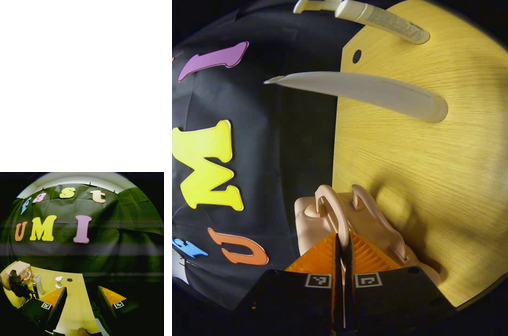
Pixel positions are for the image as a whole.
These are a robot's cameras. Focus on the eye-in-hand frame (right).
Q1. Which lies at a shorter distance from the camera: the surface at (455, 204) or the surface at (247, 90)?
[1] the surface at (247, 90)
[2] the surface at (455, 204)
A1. 2

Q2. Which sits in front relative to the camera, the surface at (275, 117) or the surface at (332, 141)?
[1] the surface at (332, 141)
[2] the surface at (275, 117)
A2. 2

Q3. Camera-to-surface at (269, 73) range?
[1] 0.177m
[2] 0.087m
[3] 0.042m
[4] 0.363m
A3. 4

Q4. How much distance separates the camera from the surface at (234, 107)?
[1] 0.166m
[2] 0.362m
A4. 2

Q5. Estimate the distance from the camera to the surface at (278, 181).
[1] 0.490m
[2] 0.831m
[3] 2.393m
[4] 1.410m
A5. 1

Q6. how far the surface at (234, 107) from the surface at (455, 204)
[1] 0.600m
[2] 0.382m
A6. 1

